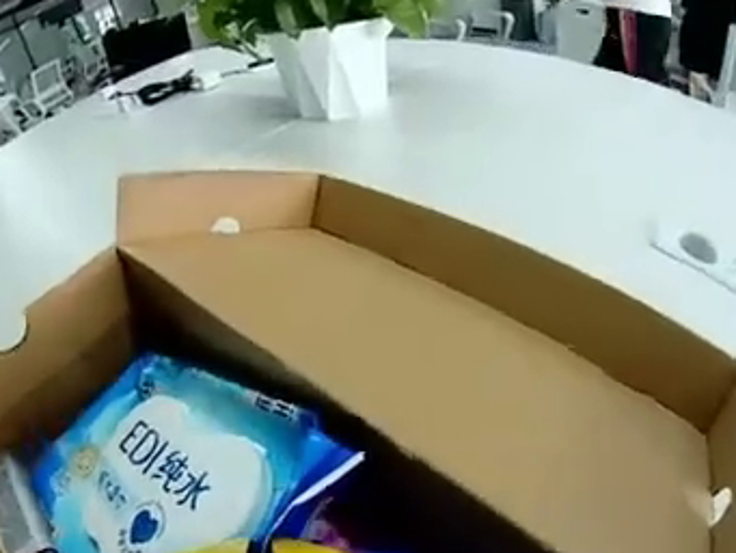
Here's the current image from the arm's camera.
Query: whats closer to the camera the spot at pixel <536, 132> or the spot at pixel <525, 519>
Result: The spot at pixel <525, 519>.
Query: what depth is the spot at pixel <573, 238> at
Report lengths in centimetres.
Result: 33.2 cm.
Query: distance from camera to the spot at pixel <55, 495> in centimetres?
Result: 16.2 cm.
Query: The spot at pixel <145, 532> or the spot at pixel <307, 16>, which one's closer?
Result: The spot at pixel <145, 532>.
